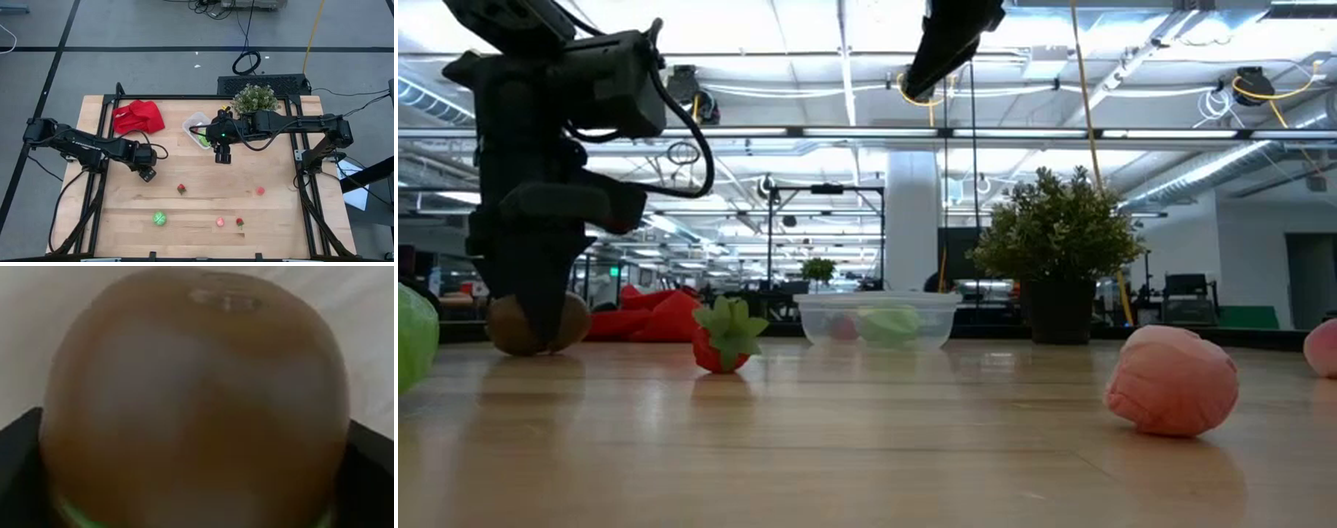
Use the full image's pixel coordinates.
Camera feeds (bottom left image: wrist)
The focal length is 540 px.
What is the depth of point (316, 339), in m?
0.087
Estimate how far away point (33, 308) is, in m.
0.112
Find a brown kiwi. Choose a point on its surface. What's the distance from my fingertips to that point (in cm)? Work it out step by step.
Where the fingertips would meet: at (198, 441), depth ≈ 11.0 cm
Brown kiwi: at (193, 465), depth ≈ 7.5 cm
Forward = object depth − fingertip depth = 7.5 − 11.0 = -3.5 cm
Right of the fingertips ≈ -0.4 cm
Down from the fingertips ≈ -0.2 cm
Straight-line distance = √(forward² + right² + down²) = √((-3.5)² + (-0.4)² + (-0.2)²) = 3.5 cm
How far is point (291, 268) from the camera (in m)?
0.113
